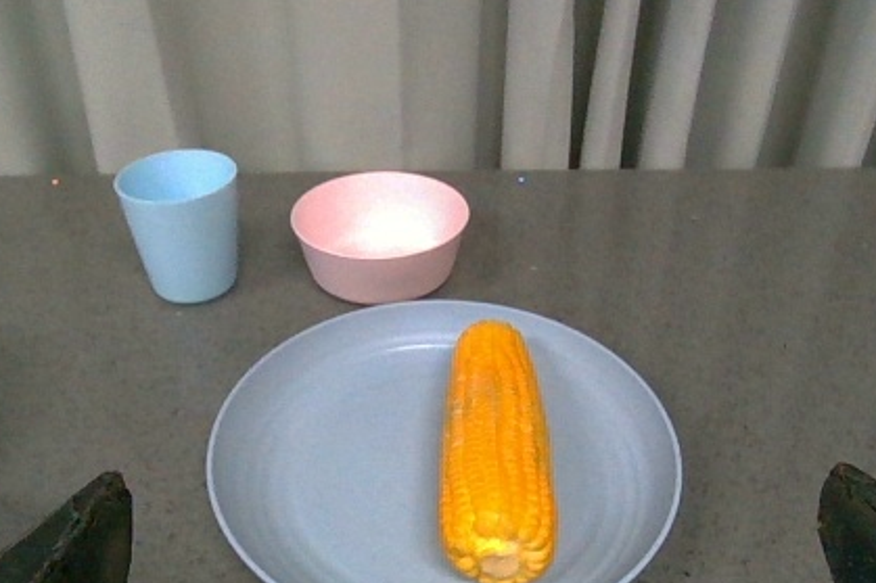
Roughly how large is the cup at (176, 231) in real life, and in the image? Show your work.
Real span ~ 10.1 cm
Opposite edges: (176, 151), (176, 301)
Apparent span = 301 - 151 = 150 px
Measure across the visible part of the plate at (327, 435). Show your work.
Real span ~ 21.6 cm
Opposite edges: (208, 474), (680, 474)
Apparent span = 680 - 208 = 472 px
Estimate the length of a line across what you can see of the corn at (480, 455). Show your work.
Real span ~ 4.9 cm
Opposite edges: (442, 455), (550, 455)
Apparent span = 550 - 442 = 108 px
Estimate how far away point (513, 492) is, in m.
0.34
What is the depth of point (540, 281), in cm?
56.7
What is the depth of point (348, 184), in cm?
59.6
